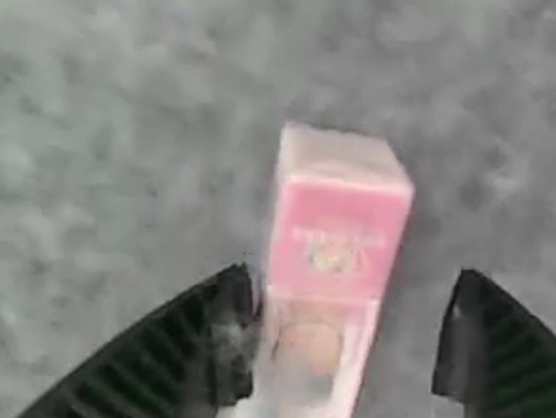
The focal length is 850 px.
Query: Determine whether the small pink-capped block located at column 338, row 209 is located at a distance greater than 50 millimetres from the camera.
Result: yes
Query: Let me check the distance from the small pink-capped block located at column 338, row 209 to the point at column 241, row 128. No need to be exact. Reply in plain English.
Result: approx 25 millimetres
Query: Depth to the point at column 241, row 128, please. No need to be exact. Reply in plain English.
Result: 120 millimetres.
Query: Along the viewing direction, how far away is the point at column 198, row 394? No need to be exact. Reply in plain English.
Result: Approximately 110 millimetres.
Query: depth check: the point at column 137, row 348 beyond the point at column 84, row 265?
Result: no
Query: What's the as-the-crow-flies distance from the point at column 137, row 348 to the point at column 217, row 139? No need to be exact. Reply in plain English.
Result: Close to 31 millimetres.
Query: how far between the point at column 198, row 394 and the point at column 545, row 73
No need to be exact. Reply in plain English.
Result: Somewhere around 62 millimetres.
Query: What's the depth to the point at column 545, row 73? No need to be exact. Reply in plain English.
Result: The point at column 545, row 73 sits about 113 millimetres away.
